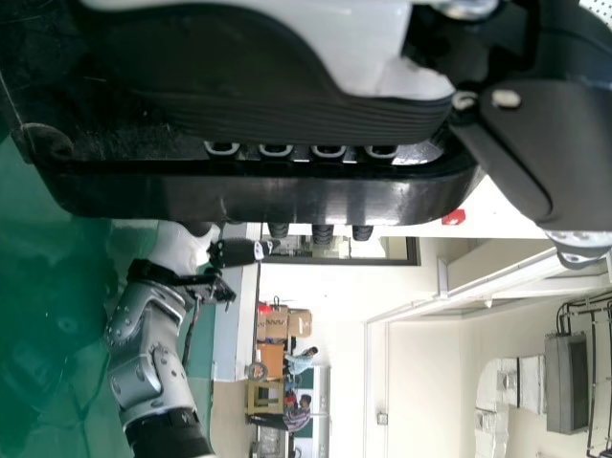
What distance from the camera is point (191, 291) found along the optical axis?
11.64 inches

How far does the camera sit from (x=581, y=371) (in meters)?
2.913

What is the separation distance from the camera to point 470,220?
61.12 inches

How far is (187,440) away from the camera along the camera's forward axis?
23.5 cm

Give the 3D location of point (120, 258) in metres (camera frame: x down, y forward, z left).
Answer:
(0.029, 0.328, 0.174)

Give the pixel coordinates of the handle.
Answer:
(259, 194)

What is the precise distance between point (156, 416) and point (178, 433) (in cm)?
2.0

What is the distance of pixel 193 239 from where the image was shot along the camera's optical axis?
0.311 metres

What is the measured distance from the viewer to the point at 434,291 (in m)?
3.120

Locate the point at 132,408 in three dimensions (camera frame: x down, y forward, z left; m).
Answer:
(0.132, 0.239, 0.126)

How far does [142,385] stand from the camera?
0.241m

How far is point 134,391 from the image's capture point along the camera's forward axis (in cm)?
24.1
